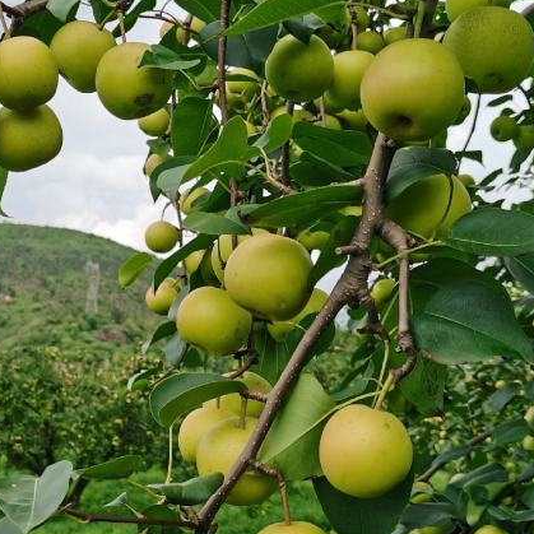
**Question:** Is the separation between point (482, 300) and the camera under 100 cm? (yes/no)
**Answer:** yes

